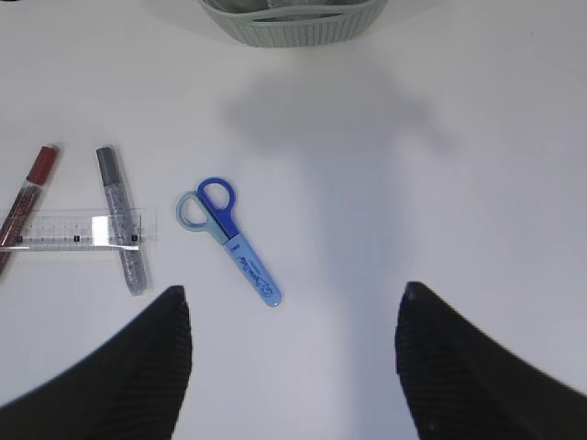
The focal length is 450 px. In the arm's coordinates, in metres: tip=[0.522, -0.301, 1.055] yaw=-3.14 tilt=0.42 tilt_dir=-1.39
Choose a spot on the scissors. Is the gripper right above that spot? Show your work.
Scissors: pixel (218, 224)
Going straight down, the gripper lands at: (309, 227)
Error right in the picture ≈ -0.078 m
Error up in the picture ≈ 0.003 m
Picture right, in the arm's axes = (cos(yaw), sin(yaw)) = (cos(-3.14), sin(-3.14)) = (-1.000, -0.002)
Picture up, in the arm's axes = (-sin(yaw), cos(yaw)) = (0.002, -1.000)
Move = error right × picture right + error up × picture up = -0.078 × (-1.000, -0.002) + 0.003 × (0.002, -1.000) = (0.078, -0.003) m
New position = tip + move = (0.522, -0.301) + (0.078, -0.003) = (0.600, -0.304) m
Distance to move = √(0.078² + (-0.003)²) = 0.078 m
Lined up (within 0.02 m)? 0.078 ≥ 0.02, so no
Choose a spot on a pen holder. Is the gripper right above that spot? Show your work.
Pen holder: pixel (303, 25)
Going straight down, the gripper lands at: (309, 227)
Error right in the picture ≈ -0.004 m
Error up in the picture ≈ 0.150 m
Picture right, in the arm's axes = (cos(yaw), sin(yaw)) = (cos(-3.14), sin(-3.14)) = (-1.000, -0.002)
Picture up, in the arm's axes = (-sin(yaw), cos(yaw)) = (0.002, -1.000)
Move = error right × picture right + error up × picture up = -0.004 × (-1.000, -0.002) + 0.150 × (0.002, -1.000) = (0.004, -0.150) m
New position = tip + move = (0.522, -0.301) + (0.004, -0.150) = (0.526, -0.451) m
Distance to move = √(0.004² + (-0.150)²) = 0.150 m
Lined up (within 0.02 m)? 0.150 ≥ 0.02, so no
